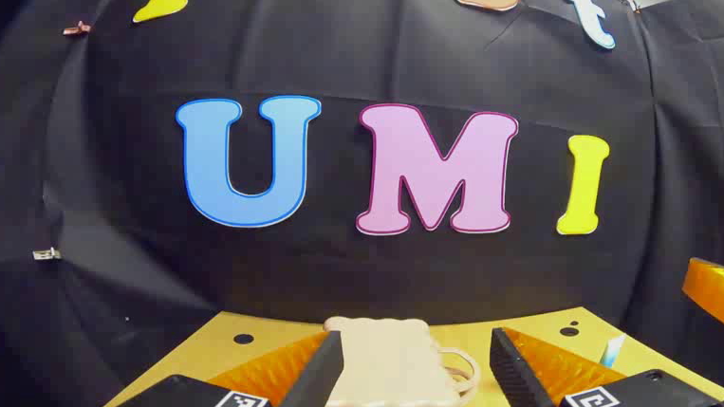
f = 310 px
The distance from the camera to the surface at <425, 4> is 59 cm.
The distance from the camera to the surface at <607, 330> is 57 cm.
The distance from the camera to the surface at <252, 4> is 58 cm.
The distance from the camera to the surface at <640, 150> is 63 cm.
